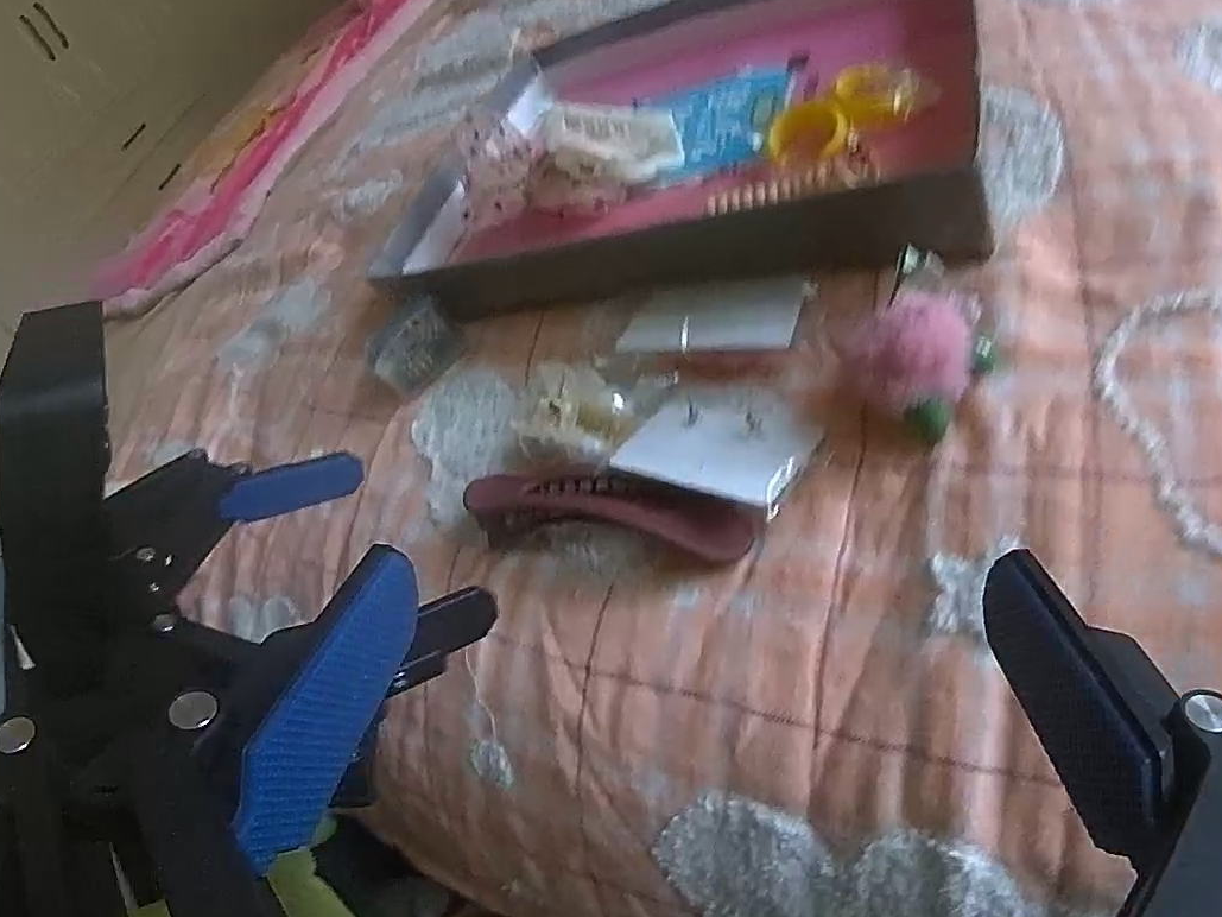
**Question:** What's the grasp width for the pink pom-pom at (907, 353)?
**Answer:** 3.8 centimetres

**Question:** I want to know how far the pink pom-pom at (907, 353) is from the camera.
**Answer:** 20.2 centimetres

